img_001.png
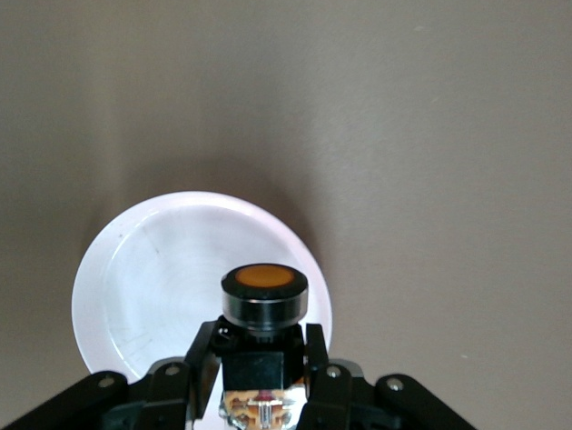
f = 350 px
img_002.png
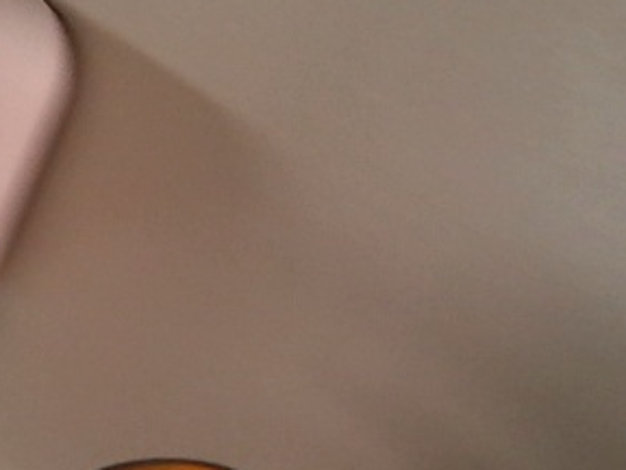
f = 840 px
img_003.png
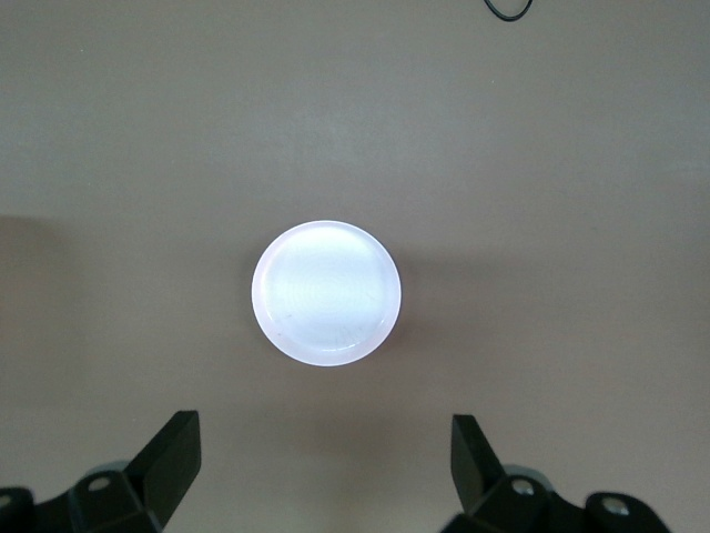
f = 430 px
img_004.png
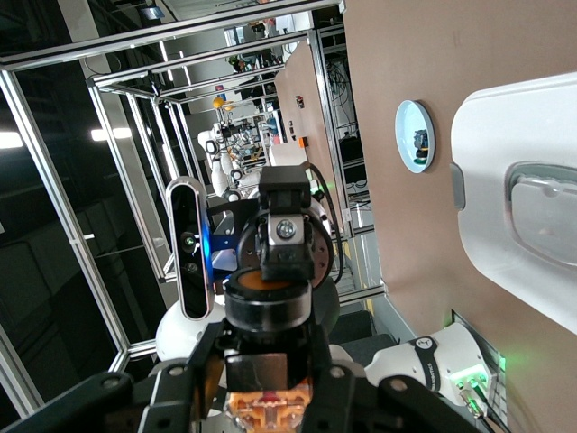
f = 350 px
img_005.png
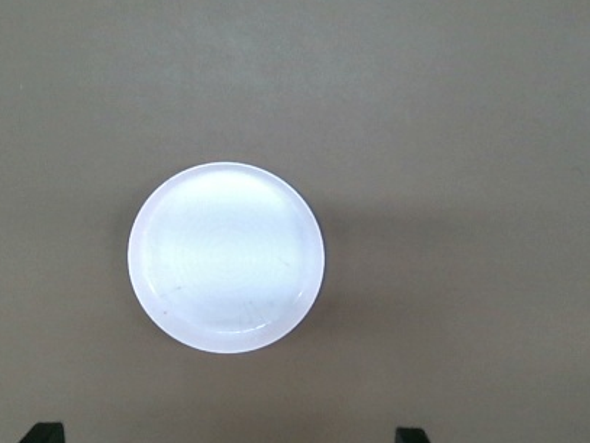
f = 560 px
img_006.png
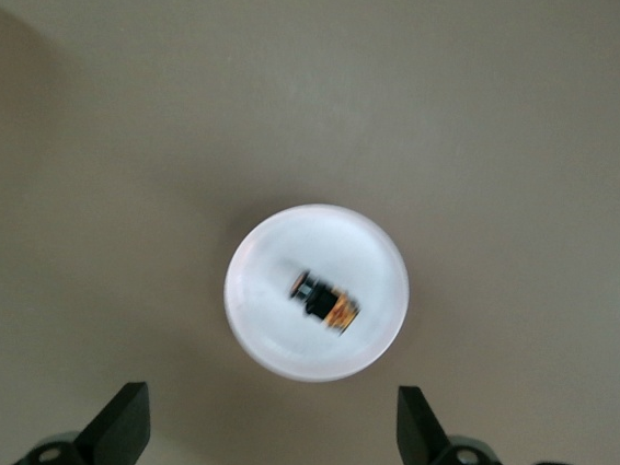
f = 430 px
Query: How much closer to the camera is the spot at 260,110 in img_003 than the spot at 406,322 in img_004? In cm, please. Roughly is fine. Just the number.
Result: 83
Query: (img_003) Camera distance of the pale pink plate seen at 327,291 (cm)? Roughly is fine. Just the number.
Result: 54
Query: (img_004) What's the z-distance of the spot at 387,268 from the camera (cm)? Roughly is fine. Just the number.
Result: 143
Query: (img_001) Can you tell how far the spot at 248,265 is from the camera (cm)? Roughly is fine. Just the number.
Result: 16
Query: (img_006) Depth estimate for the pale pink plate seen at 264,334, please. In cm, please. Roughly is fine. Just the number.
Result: 45
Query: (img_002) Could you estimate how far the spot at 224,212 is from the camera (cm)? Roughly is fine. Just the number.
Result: 45
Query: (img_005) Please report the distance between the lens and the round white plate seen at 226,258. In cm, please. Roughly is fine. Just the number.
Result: 54
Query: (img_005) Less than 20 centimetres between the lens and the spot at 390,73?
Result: no
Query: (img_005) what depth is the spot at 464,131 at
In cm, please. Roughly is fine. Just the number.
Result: 54
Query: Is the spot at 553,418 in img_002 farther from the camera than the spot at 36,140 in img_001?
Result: yes
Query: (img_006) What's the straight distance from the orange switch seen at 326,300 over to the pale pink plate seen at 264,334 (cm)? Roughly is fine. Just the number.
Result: 8
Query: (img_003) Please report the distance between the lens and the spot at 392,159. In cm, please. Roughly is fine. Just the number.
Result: 53
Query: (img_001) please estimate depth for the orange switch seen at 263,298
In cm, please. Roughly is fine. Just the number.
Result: 13
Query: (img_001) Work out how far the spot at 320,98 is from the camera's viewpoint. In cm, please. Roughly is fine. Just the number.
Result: 24
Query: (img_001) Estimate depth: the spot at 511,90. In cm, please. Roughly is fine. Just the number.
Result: 24
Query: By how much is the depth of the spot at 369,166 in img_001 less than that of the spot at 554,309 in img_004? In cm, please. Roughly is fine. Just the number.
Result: 10
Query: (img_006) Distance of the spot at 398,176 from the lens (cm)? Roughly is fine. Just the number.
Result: 43
